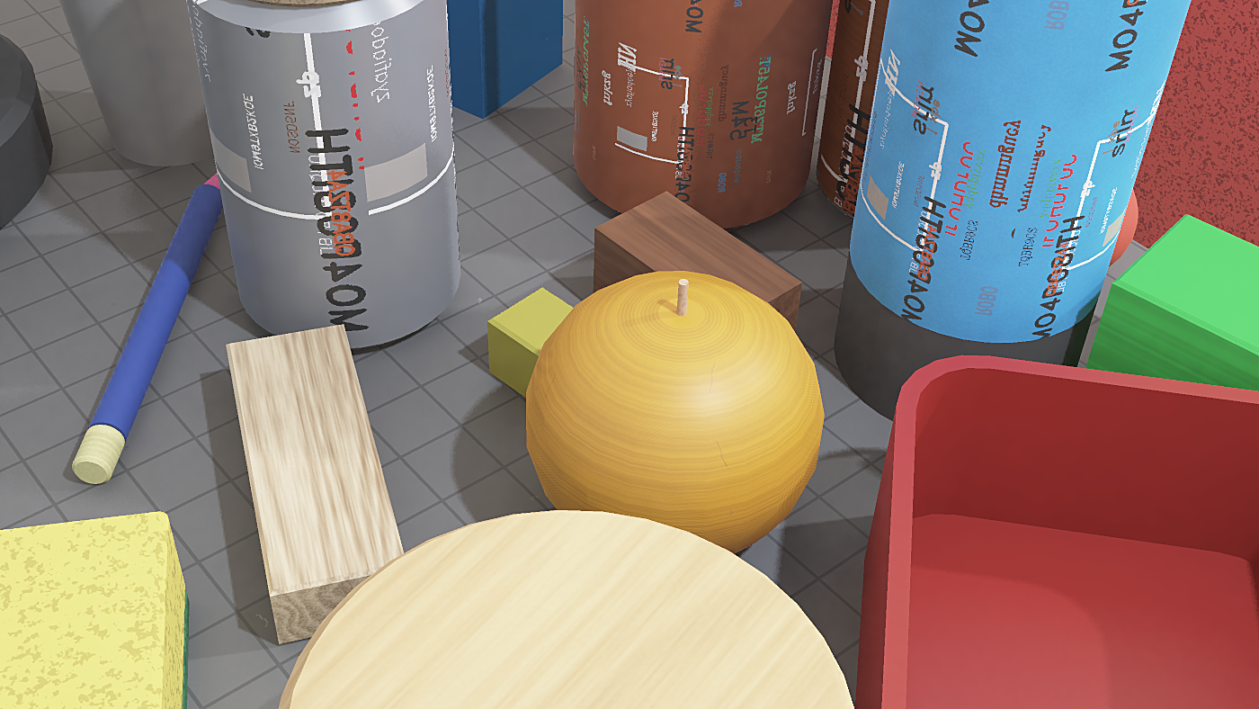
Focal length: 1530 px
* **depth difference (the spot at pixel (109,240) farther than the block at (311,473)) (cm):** 10.7
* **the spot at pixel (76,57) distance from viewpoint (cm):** 61.0
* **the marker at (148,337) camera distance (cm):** 47.2
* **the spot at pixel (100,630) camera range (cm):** 35.7
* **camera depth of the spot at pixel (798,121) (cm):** 51.8
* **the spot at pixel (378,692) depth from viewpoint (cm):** 21.1
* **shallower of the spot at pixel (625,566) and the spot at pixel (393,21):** spot at pixel (625,566)
